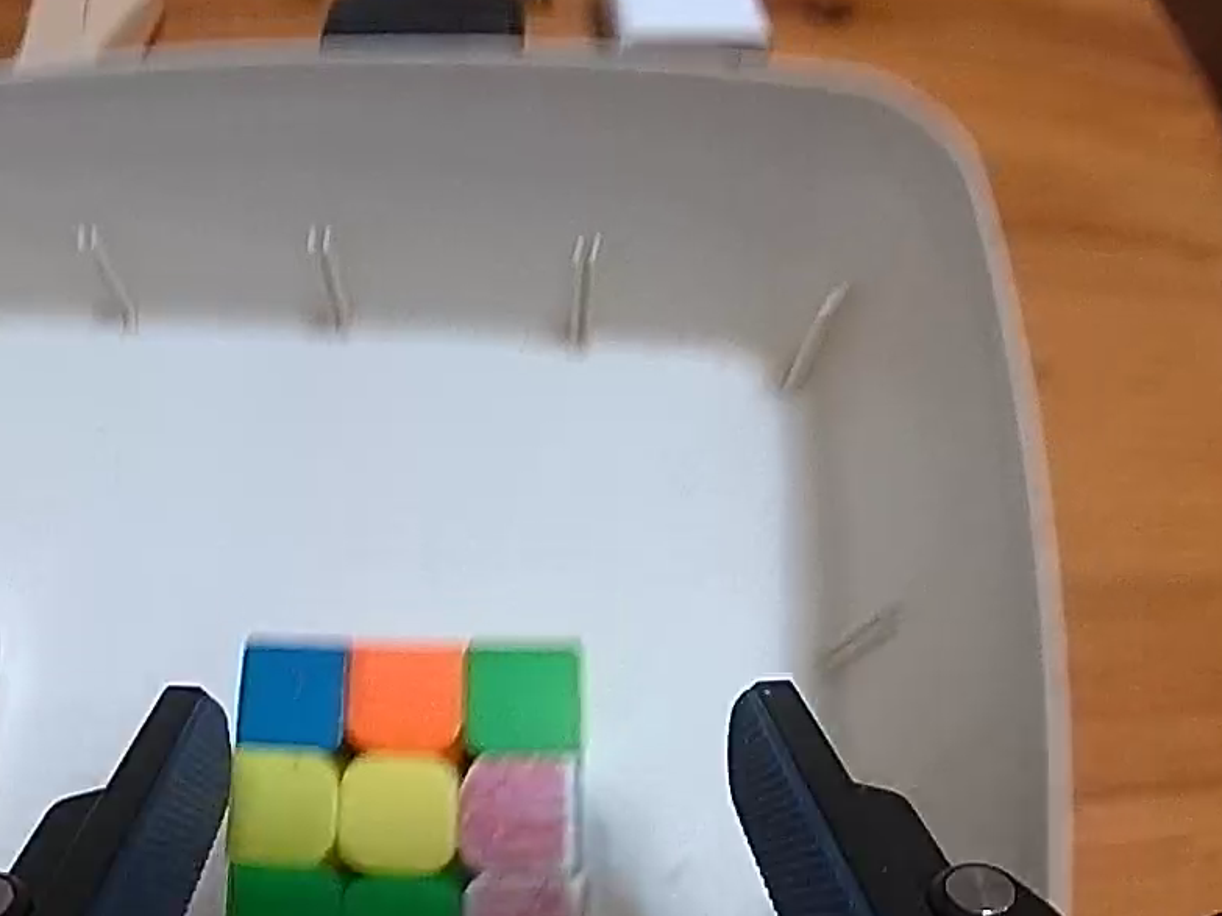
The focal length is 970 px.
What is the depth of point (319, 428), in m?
0.228
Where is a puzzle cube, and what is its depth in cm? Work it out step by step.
Pixel: (408, 810)
Edge pixels: (338, 813), (457, 818)
Size in pixels = √((457 - 338)² + (818 - 813)²) = 119 px
Physical size ≈ 1.8 cm
Depth = focal length · physical size / size in pixels = 970 · 1.8 / 119 = 14.7 cm
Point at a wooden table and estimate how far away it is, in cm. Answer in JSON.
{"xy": [1141, 163], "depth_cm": 26.2}
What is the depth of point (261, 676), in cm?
14.7
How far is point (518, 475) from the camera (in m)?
0.220
